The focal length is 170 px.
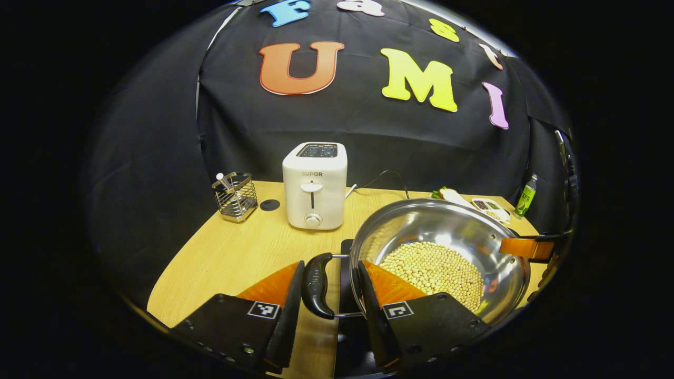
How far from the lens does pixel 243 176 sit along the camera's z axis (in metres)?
0.360

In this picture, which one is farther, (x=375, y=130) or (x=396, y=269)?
(x=375, y=130)

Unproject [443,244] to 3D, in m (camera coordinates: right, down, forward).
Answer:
(0.174, 0.096, 0.217)

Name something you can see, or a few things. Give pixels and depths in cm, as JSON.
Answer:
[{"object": "pot", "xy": [463, 237], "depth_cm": 21.0}]

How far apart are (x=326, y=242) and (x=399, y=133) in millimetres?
475

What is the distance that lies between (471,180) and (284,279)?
0.825m

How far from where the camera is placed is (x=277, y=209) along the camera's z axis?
39.1cm

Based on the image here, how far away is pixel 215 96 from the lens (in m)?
0.409

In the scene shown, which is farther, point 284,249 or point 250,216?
point 250,216

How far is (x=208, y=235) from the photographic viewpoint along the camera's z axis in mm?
269

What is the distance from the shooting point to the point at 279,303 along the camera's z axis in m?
0.073

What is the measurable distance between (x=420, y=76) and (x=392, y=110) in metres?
0.236

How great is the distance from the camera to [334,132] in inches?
20.59

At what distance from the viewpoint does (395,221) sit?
22.2cm

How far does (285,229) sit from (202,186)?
1.477 ft

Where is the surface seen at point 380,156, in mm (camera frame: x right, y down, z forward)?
(158, -142, 561)

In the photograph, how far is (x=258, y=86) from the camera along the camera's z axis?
0.429m

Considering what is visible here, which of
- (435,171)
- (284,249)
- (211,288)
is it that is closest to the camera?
(211,288)
